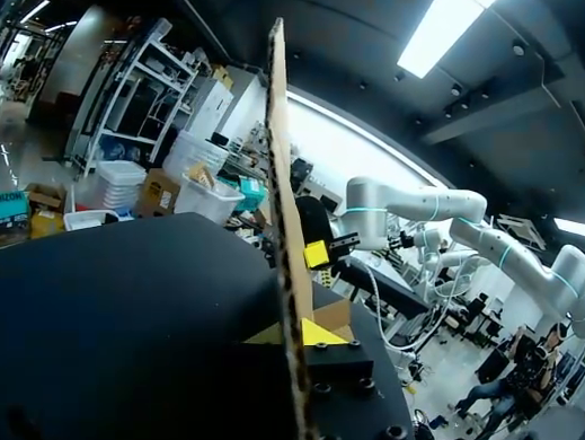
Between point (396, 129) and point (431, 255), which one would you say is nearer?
point (431, 255)

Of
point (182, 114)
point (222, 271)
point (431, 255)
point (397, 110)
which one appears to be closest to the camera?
point (222, 271)

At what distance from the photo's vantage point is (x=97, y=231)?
0.333 m

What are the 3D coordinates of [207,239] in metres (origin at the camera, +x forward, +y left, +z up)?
(0.591, 0.220, -0.049)

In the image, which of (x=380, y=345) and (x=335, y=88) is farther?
(x=335, y=88)

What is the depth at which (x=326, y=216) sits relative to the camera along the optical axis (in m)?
0.363

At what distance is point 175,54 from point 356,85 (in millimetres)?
3376

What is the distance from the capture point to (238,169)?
4.636 meters

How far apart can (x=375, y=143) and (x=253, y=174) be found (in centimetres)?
271.9

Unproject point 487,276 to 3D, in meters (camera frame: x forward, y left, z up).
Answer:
(4.500, -5.050, -1.386)

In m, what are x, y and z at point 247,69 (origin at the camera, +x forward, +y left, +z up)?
(4.325, 0.974, 3.252)

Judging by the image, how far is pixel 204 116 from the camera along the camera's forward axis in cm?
368.8

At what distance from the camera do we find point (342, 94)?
13.850 ft

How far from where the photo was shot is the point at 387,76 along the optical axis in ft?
10.583

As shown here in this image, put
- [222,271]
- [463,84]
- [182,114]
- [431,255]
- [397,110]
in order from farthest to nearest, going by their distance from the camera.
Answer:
[397,110] > [182,114] > [463,84] > [431,255] > [222,271]

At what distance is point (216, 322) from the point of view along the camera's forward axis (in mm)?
325

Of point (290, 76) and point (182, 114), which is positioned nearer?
point (182, 114)

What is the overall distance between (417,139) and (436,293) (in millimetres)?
3693

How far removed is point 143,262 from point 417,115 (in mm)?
4900

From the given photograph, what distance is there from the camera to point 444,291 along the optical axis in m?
1.547

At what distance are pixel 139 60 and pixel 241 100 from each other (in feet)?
9.066

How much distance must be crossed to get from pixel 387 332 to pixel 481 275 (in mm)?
5362

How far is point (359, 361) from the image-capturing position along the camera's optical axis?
0.221 feet
